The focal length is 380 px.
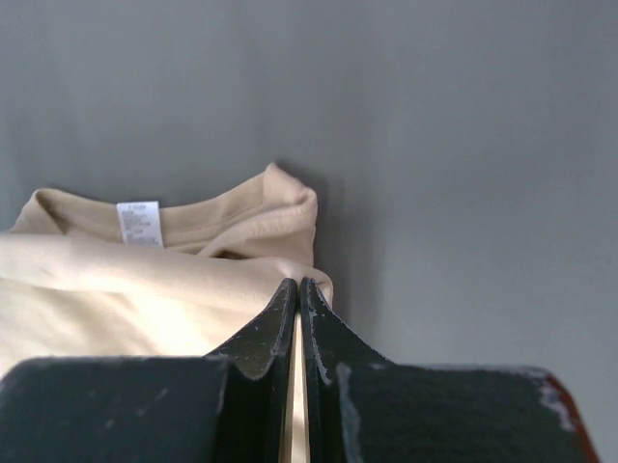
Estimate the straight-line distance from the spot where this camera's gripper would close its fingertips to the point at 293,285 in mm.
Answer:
15

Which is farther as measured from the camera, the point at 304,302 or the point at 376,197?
the point at 376,197

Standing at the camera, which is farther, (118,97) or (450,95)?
(118,97)

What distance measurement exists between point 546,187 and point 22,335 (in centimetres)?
32.7

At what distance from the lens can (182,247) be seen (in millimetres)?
238

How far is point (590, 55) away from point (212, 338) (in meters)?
0.22

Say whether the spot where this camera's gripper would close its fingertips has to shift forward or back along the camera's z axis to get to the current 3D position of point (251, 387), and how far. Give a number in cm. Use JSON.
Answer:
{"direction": "back", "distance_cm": 10.8}

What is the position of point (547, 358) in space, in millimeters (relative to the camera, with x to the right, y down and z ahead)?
(116, 60, 182)

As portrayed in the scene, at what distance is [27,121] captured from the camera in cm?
26.1

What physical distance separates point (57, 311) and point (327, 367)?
0.793 feet

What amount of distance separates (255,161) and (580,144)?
156 mm

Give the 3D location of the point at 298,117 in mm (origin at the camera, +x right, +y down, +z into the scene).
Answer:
(-5, -62, 200)

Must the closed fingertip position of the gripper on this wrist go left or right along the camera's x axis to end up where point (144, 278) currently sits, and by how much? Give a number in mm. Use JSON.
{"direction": "left", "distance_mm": 80}

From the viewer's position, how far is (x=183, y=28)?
8.33 inches

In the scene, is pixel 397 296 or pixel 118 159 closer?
pixel 397 296

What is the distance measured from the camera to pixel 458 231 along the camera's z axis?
0.18m

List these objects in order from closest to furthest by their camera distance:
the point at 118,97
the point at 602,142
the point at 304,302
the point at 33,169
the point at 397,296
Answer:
the point at 304,302 < the point at 602,142 < the point at 397,296 < the point at 118,97 < the point at 33,169

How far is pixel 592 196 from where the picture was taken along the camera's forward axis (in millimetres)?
164

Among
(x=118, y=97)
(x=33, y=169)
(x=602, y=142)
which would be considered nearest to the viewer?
(x=602, y=142)

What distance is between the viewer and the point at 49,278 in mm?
210

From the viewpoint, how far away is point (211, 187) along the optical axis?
224 millimetres

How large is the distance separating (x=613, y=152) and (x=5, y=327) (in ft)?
1.20

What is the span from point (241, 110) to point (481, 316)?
167 mm

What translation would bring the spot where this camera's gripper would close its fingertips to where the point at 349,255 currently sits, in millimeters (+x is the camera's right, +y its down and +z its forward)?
(25, -9, 56)

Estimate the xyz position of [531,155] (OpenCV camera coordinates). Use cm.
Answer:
(10.1, -3.6, 16.9)

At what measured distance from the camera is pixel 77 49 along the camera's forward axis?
23.7 cm

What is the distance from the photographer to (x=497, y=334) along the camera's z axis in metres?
0.19
